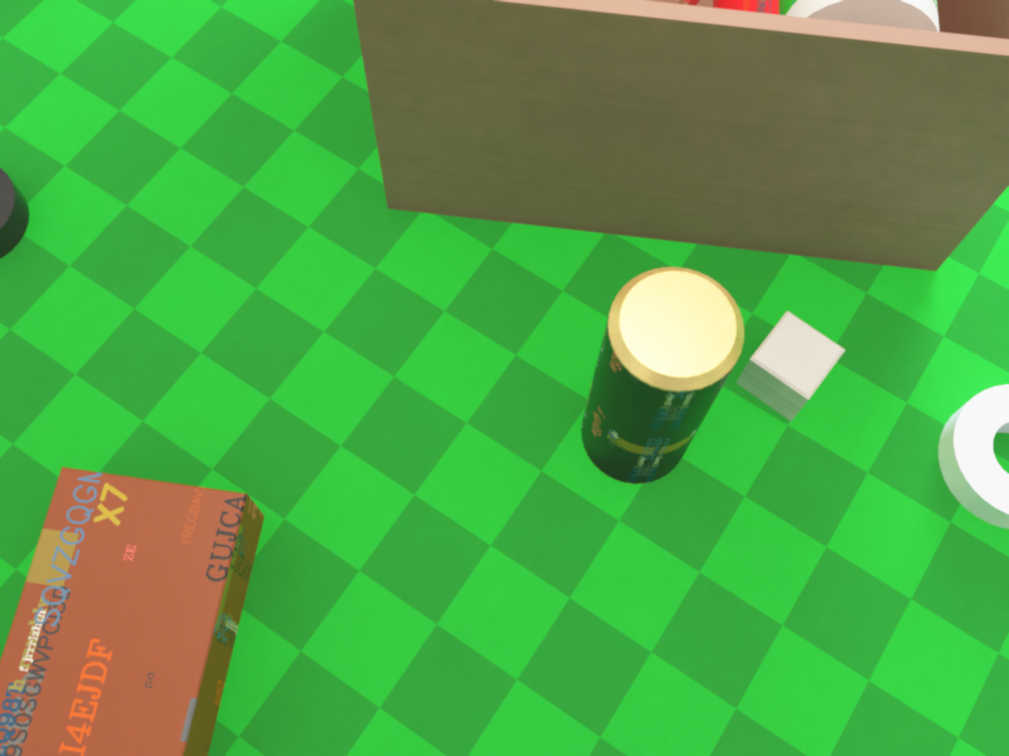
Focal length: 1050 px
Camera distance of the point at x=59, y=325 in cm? 54.6
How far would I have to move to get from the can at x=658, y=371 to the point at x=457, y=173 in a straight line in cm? 19.1
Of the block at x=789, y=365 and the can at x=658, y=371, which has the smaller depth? can
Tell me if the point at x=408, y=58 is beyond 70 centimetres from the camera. no
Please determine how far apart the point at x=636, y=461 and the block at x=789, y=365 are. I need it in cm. 9.3
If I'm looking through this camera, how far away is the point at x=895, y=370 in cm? 54.3
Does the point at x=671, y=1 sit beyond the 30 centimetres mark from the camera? yes
